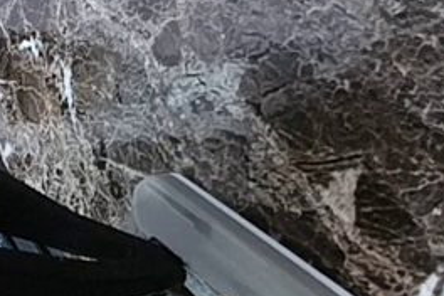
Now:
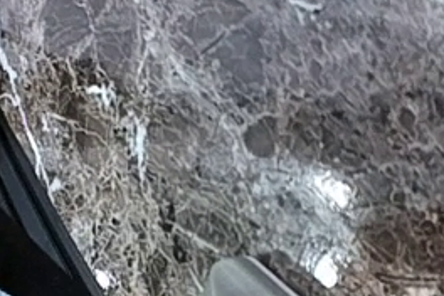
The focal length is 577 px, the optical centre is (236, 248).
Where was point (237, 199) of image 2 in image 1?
[156, 117]
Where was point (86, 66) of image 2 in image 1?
[16, 23]
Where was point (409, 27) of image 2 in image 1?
out of view
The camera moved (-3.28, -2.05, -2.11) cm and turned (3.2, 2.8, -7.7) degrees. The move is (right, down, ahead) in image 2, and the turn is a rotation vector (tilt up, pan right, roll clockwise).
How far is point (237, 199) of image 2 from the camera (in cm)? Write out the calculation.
In image 1: (156, 117)
Lens distortion: small
Without the rotation = (156, 117) rotated by (-3.2, -2.8, 7.7) degrees = (144, 138)
Shift in x = 144 - 237 = -93 px
Pixels from centre = 144 - 236 = -92 px
Depth = (focal length * move right - pixels from centre * move ahead) / shift = (577 * (-3.28) - (-92) * (-2.11)) / (-93) = (-1892.56 - 194.12) / (-93) = -2086.68 / (-93) = 22.4 cm
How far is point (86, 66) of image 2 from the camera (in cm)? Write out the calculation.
In image 1: (16, 23)
Lens distortion: too large to triangulate
Depth by eye ≈ 30.1 cm
